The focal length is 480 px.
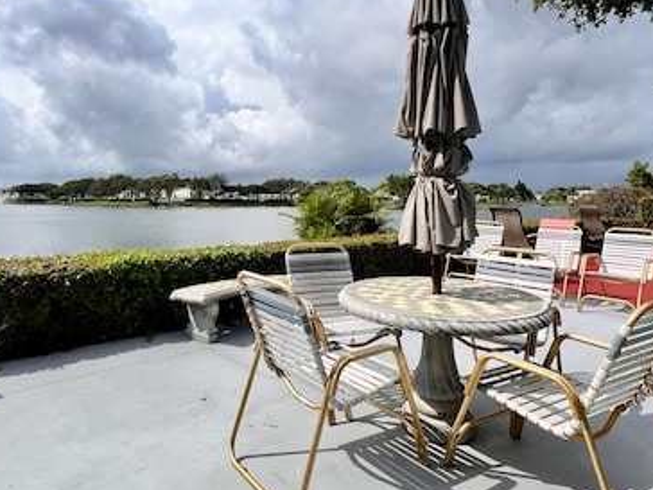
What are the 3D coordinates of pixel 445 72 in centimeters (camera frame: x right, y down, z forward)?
(73, -110, 302)

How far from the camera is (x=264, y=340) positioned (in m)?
2.68

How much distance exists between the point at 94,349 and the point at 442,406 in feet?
10.6

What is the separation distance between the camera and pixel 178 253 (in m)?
5.32

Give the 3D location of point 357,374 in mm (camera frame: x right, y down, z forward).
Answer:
(144, 685, 2763)

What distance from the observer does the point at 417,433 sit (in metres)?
2.66

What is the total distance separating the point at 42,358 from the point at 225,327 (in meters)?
1.85

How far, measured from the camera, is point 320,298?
410 centimetres

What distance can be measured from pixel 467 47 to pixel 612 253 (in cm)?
437

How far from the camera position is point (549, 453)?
10.0 feet

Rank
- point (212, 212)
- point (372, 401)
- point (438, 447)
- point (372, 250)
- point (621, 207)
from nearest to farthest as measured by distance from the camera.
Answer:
point (372, 401), point (438, 447), point (372, 250), point (212, 212), point (621, 207)

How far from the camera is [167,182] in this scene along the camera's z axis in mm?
18868

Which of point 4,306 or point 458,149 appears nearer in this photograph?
point 458,149

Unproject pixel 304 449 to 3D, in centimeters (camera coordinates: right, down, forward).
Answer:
(-16, 115, 291)

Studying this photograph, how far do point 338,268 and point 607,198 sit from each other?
1496 centimetres

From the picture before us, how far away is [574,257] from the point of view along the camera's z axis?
6475 mm

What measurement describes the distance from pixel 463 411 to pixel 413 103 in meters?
1.83

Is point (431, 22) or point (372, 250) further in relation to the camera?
point (372, 250)

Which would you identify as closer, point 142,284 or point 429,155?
point 429,155

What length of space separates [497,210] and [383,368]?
7873mm

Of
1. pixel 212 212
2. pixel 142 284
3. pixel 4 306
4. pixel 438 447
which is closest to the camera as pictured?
pixel 438 447

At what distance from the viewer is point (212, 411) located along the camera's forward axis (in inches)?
131

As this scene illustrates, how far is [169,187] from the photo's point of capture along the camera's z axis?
1871cm
